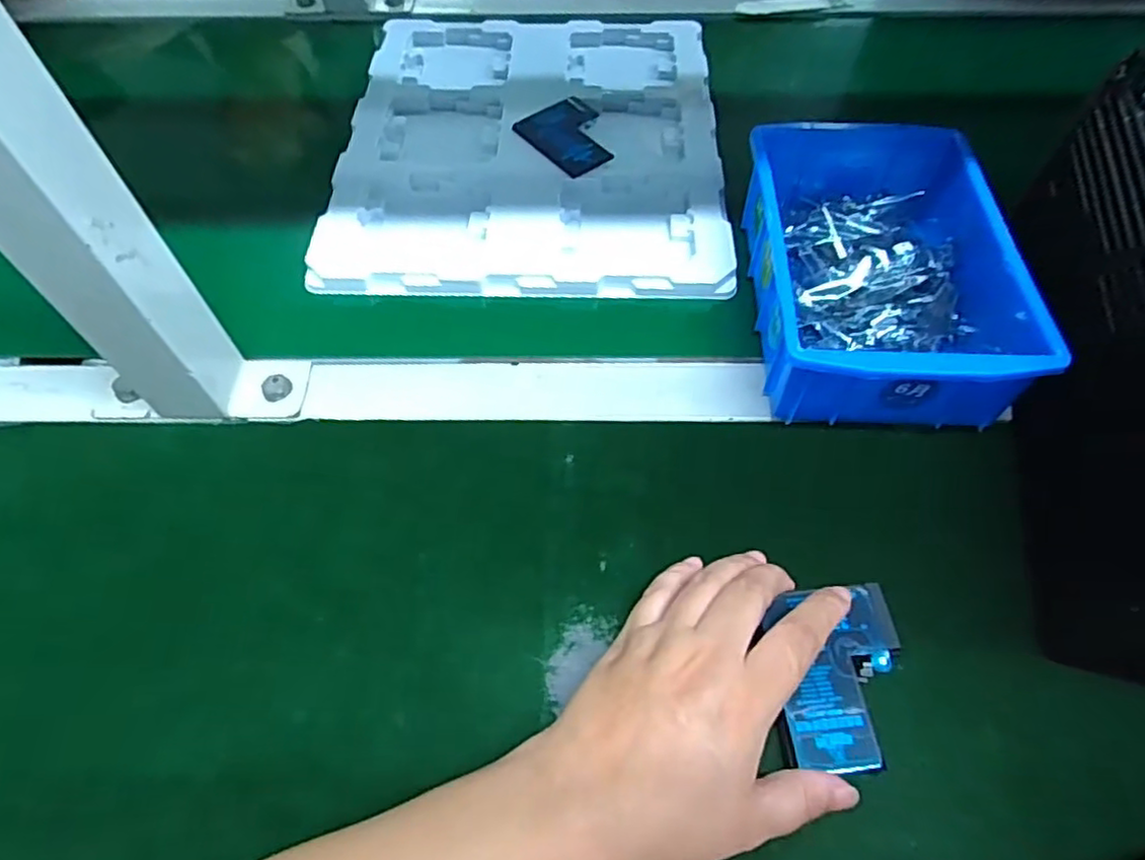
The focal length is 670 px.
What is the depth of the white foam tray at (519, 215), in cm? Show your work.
Edges: (304, 258), (737, 261)
Real size ≈ 33.1 cm
Apparent size = √((737 - 304)² + (261 - 258)²) = 433 px
Depth = focal length · real size / apparent size = 670 · 33.1 / 433 = 51.2 cm
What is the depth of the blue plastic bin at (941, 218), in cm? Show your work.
Edges: (756, 328), (1058, 328)
Real size ≈ 17.8 cm
Apparent size = 1058 - 756 = 302 px
Depth = focal length · real size / apparent size = 670 · 17.8 / 302 = 39.5 cm
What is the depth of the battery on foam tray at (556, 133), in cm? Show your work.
Edges: (529, 145), (596, 111)
Real size ≈ 5.6 cm
Apparent size = √((596 - 529)² + (145 - 111)²) = 75 px
Depth = focal length · real size / apparent size = 670 · 5.6 / 75 = 50.0 cm
